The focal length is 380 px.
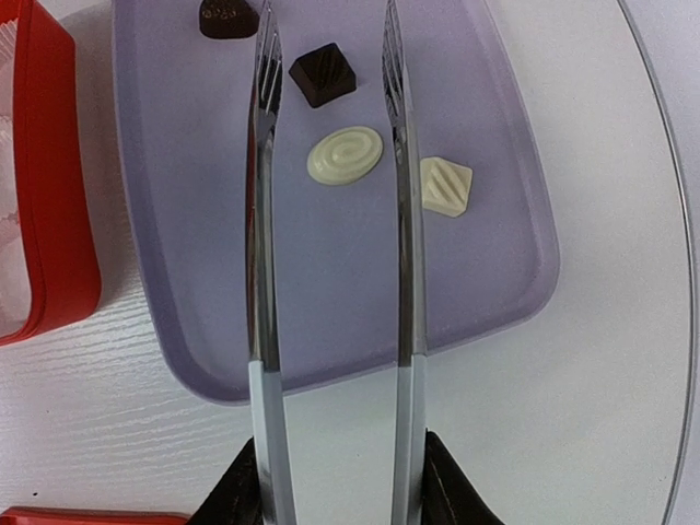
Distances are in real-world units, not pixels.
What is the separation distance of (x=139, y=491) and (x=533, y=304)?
10.36 inches

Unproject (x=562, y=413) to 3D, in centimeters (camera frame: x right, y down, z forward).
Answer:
(15.2, 10.4, 21.4)

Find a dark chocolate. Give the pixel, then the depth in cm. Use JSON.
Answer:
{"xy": [324, 73], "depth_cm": 16.8}

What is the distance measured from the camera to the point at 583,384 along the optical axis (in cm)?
21.6

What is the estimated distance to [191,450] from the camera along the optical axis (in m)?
0.181

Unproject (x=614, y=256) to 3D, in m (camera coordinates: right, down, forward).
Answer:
(0.191, -0.005, 0.217)

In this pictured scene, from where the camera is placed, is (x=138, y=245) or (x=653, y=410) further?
(x=653, y=410)

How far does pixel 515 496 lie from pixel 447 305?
0.158 meters

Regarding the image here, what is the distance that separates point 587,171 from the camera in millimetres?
211

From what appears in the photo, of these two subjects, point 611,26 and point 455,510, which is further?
point 611,26

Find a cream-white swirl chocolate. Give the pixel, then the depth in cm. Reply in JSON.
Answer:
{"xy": [346, 155], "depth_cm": 17.4}

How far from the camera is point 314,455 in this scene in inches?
7.51

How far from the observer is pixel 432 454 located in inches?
3.16

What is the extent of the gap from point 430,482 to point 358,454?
13.2cm

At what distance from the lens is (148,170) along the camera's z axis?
0.173 m

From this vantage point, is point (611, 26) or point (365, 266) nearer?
point (365, 266)

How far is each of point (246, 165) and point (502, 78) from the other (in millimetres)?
160

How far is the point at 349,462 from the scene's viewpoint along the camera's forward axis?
0.194 m

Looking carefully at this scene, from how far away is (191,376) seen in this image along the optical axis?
0.569 feet
